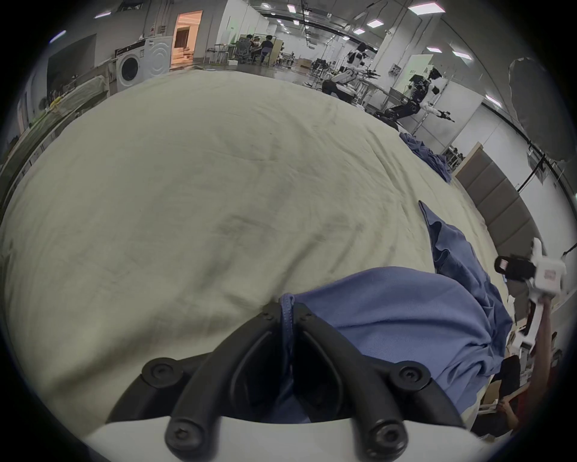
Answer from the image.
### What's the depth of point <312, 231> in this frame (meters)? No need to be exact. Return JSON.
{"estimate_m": 0.14}

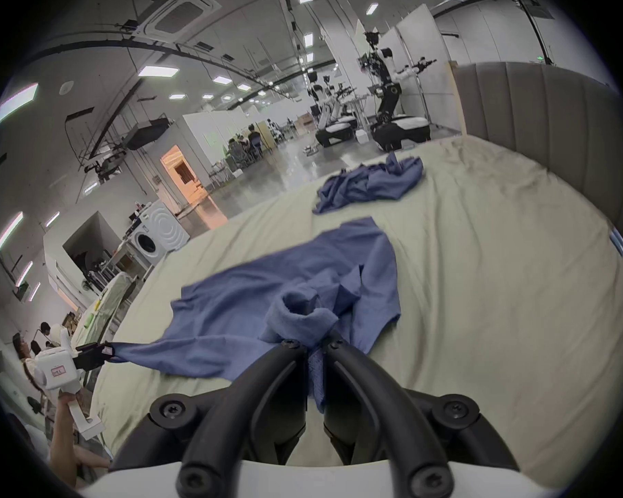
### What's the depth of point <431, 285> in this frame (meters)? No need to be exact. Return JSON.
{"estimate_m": 0.26}

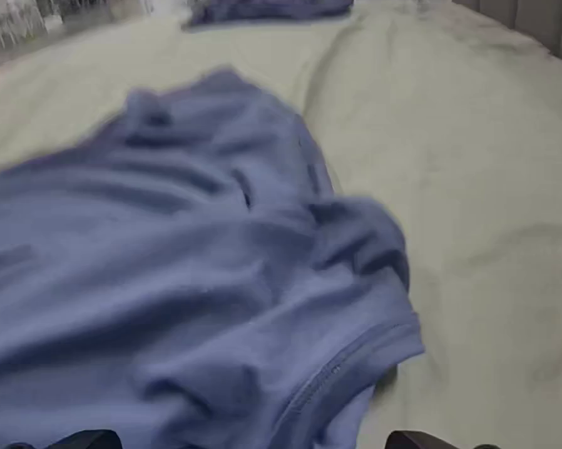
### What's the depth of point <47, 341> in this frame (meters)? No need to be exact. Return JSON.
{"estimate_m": 0.13}

